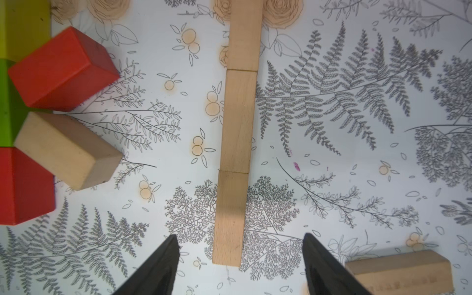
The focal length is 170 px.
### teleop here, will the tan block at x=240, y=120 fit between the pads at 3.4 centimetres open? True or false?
true

